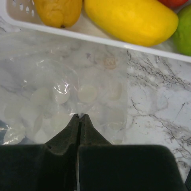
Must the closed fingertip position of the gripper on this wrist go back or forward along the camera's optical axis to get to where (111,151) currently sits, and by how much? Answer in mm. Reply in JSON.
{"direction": "back", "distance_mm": 116}

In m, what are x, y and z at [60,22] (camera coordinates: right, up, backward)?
(-0.044, 0.090, -0.191)

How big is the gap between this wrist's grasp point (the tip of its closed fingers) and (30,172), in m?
0.12

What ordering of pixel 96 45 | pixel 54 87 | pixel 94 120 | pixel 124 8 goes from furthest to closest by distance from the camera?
pixel 94 120 → pixel 54 87 → pixel 96 45 → pixel 124 8

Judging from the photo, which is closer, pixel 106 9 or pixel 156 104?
pixel 106 9

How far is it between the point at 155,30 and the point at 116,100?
13.7 centimetres

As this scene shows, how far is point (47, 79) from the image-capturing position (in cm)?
27.5

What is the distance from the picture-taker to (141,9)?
178 millimetres

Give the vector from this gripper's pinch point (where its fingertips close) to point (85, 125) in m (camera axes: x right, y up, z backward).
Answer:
(0.005, 0.000, 0.041)

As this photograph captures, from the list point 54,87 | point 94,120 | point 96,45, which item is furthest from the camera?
point 94,120

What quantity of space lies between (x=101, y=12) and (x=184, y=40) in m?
0.11

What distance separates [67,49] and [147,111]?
18.3 centimetres

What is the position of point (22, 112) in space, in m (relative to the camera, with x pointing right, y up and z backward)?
(-0.144, -0.033, -0.298)

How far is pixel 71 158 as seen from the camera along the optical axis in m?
0.04

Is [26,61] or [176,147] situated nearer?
[26,61]

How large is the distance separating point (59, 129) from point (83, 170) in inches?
11.54

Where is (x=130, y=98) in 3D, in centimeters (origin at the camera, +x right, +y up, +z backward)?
(6.4, -0.6, -28.6)

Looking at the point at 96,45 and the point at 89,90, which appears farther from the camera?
the point at 89,90

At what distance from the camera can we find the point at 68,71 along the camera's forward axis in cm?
27.0

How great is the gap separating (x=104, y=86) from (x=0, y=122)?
0.22m

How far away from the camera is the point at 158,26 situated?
7.27 inches

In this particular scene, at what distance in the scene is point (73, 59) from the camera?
26.3 cm

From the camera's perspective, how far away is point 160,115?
0.975ft

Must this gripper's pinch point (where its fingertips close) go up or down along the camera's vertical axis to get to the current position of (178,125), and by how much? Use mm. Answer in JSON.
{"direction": "down", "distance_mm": 38}

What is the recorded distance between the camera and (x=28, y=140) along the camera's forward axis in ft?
1.05

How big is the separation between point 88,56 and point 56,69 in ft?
0.20

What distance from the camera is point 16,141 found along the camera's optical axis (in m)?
0.32
